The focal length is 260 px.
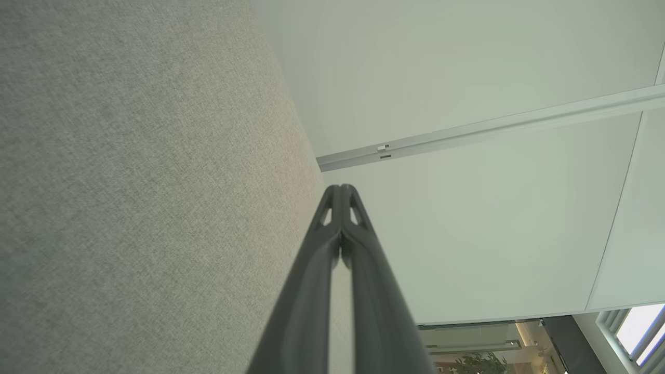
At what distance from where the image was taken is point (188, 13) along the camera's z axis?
23.2 cm

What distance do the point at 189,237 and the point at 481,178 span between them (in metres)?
0.885

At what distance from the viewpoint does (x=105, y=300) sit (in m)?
0.136

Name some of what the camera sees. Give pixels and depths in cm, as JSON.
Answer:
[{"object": "smooth pale wall panel", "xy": [467, 78], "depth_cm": 68.1}]

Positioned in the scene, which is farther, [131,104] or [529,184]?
[529,184]

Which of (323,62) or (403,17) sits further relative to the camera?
(323,62)

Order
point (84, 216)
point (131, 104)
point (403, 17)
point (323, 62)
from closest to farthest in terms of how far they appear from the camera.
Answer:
1. point (84, 216)
2. point (131, 104)
3. point (403, 17)
4. point (323, 62)

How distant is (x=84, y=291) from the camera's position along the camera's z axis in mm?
128

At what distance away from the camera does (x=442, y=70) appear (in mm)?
679

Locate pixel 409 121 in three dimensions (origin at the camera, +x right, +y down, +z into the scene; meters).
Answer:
(0.227, -0.175, 0.764)

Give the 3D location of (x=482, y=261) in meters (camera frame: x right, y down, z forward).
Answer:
(0.608, 0.335, 1.027)

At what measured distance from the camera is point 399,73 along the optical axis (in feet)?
2.282

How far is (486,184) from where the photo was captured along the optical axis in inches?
33.33

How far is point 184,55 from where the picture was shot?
216 millimetres

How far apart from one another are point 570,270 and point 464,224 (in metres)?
0.469

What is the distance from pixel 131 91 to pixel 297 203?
0.240 m

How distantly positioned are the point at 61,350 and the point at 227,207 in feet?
0.452

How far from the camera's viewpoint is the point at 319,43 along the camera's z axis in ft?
2.231
